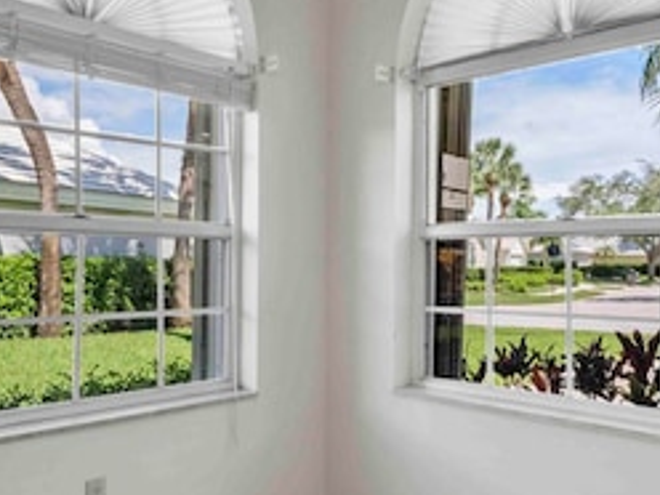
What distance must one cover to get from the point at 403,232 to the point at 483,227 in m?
0.35

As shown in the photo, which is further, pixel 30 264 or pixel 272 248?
pixel 272 248

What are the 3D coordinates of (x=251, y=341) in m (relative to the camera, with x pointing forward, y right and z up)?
(2.93, -0.32, -0.39)

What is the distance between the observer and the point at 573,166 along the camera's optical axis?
2.59 metres

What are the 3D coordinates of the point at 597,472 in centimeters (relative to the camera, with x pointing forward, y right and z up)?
(233, 90, -75)

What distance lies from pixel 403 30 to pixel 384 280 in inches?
41.1

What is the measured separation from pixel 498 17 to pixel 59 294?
1926 mm

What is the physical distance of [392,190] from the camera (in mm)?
2943

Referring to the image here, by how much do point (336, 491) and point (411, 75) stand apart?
186 cm

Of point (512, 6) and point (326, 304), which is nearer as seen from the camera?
point (512, 6)

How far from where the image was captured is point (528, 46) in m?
2.63

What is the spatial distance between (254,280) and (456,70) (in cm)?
119

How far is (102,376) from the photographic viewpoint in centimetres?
258

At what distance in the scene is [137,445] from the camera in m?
2.54

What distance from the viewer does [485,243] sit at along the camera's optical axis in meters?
2.84

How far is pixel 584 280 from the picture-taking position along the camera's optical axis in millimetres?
2528

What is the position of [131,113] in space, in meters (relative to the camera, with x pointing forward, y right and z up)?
(2.66, -0.74, 0.51)

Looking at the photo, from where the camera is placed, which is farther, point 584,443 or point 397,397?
point 397,397

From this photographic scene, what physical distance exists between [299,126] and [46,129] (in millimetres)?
1059

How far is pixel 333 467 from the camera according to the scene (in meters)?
3.18

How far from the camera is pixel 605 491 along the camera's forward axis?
231cm
